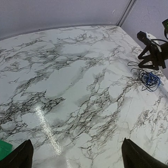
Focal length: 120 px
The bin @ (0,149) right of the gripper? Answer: no
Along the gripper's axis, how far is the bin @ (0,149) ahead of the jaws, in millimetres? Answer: about 47 mm
